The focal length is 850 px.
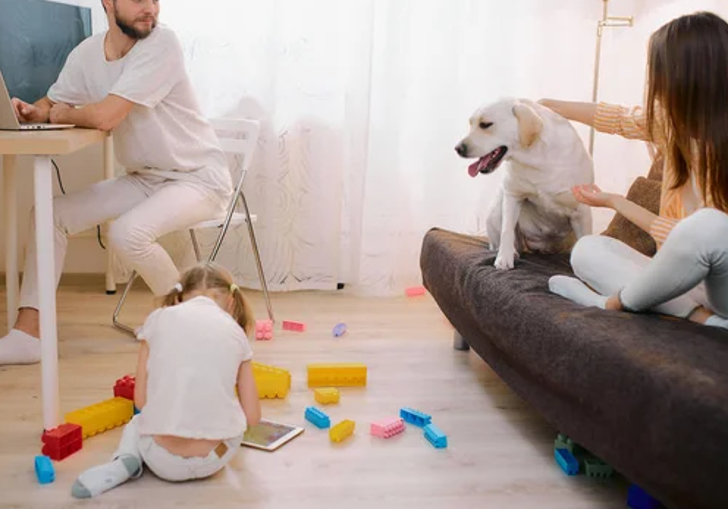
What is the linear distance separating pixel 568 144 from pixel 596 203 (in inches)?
16.1

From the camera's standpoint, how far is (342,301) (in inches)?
141

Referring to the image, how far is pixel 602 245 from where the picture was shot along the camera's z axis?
7.05 feet

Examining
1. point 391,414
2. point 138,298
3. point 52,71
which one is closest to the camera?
point 391,414

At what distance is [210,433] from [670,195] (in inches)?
47.6

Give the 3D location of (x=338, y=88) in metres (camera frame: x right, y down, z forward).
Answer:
(-0.11, -0.70, 3.56)

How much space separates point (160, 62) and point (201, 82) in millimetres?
808

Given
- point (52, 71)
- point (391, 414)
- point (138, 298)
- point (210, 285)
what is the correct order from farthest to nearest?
1. point (138, 298)
2. point (52, 71)
3. point (391, 414)
4. point (210, 285)

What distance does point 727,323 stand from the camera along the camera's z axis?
1810 millimetres

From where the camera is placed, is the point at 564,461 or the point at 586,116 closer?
the point at 564,461

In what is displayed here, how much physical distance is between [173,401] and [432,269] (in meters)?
1.24

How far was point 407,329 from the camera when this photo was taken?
3.19 m

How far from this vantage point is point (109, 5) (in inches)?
105

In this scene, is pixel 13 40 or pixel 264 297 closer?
pixel 13 40

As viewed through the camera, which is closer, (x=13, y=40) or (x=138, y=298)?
(x=13, y=40)

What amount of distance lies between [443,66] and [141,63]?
143 centimetres

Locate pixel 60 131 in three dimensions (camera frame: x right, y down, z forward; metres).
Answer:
(-0.81, -0.33, 2.25)

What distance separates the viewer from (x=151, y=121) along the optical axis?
2727mm

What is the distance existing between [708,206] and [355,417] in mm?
1042

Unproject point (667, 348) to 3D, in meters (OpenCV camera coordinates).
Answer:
(0.56, 0.17, 1.59)

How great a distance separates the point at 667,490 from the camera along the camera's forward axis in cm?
142

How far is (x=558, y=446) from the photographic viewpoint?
2078 mm

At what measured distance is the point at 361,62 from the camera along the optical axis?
139 inches
